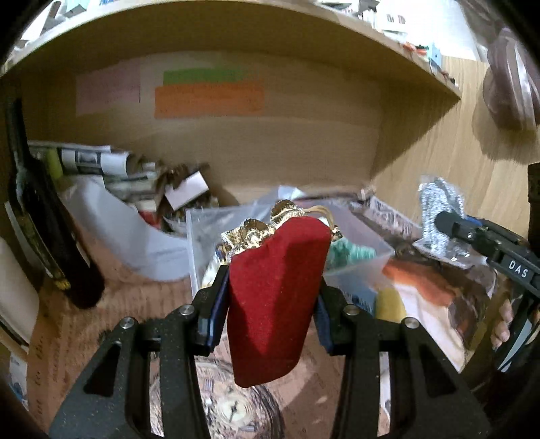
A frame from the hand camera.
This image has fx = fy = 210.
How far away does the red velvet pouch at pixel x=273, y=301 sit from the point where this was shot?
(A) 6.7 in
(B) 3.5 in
B

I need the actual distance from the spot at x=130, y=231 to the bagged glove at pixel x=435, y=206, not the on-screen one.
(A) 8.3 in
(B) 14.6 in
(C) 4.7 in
B

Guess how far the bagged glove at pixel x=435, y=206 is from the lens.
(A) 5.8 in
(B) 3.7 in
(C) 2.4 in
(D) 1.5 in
A

